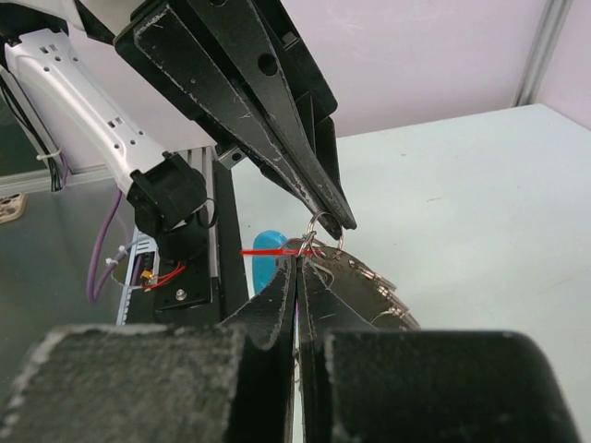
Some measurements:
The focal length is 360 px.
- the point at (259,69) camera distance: 16 cm.
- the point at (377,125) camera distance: 81 cm.
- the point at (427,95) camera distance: 79 cm.
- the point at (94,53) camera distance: 62 cm.
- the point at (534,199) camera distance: 56 cm.
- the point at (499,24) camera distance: 72 cm.
